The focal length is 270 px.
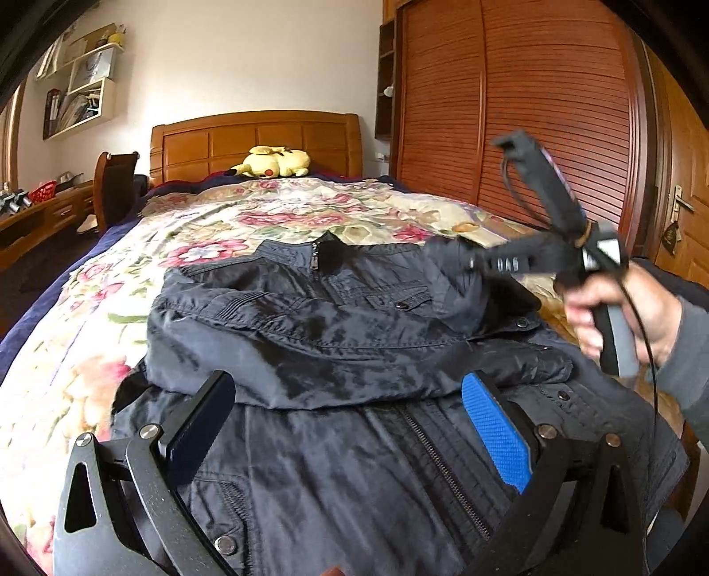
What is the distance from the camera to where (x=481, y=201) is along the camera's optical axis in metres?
1.024

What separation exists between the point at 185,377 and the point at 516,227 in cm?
84.7

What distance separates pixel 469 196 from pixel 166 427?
127.7 cm

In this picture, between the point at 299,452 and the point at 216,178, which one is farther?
the point at 216,178

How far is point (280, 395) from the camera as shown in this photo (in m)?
0.207

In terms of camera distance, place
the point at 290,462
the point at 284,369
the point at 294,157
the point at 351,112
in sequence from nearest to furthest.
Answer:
the point at 290,462
the point at 284,369
the point at 294,157
the point at 351,112

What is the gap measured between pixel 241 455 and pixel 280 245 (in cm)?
39.0

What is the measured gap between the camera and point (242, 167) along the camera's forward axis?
1.291 m

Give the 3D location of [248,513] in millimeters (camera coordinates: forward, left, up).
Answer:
(125, 64, -136)

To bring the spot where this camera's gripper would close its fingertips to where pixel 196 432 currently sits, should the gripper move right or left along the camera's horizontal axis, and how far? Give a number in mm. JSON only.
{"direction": "left", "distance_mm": 51}

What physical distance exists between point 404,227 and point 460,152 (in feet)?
2.198

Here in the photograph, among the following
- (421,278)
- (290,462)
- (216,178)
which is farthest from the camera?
(216,178)

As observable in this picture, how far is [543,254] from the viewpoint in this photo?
0.138 metres

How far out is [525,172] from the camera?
0.131 metres

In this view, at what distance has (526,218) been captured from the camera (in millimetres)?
830

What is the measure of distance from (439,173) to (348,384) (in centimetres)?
130.8

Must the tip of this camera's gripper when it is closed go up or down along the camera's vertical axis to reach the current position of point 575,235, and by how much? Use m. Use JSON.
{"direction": "up", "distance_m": 0.073}

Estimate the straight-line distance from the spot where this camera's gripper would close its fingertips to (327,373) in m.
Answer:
0.111

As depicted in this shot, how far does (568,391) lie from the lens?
0.199m

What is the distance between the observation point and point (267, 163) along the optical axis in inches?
52.54

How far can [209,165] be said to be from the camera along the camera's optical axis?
1.371 meters

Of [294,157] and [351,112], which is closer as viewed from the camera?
[294,157]

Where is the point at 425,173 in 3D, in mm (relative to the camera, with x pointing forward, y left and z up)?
(1325, -409, 675)

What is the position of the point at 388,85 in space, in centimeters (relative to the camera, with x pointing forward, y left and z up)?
(148.2, -27.7, 150.3)

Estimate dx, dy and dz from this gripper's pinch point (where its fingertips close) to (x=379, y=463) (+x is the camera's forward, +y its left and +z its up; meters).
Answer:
(0.026, -0.021, -0.073)

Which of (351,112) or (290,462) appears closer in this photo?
(290,462)

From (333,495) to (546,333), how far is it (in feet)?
0.990
